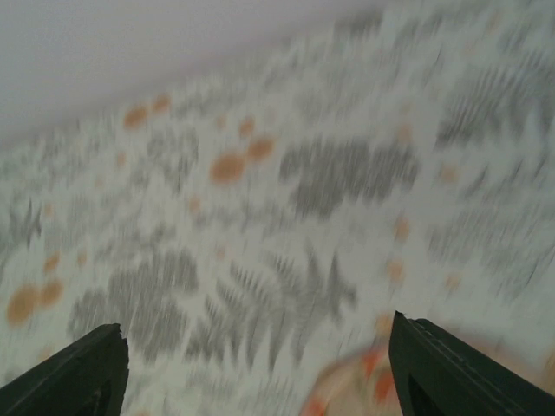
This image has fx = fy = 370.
Of the two, the point at (465, 160) and the point at (224, 205), which is closest to the camera?
Answer:
the point at (465, 160)
how far away is the point at (497, 335) from the camera in this shot
Answer:
about 10.1 inches
From this vantage point, how far off is the point at (58, 334)?
Answer:
about 14.5 inches
I need to know which of the point at (436, 182) and the point at (538, 326) is farther from the camera.
Answer:
the point at (436, 182)
Can you tell if the point at (549, 75) is more than 6 inches away from the camera?
Answer:
yes
How far is the point at (549, 75) from the point at (538, 326)?
Answer:
about 8.5 inches
Based on this photo, what's the distance between the point at (224, 205) and the point at (58, 334)?
Answer:
about 8.5 inches
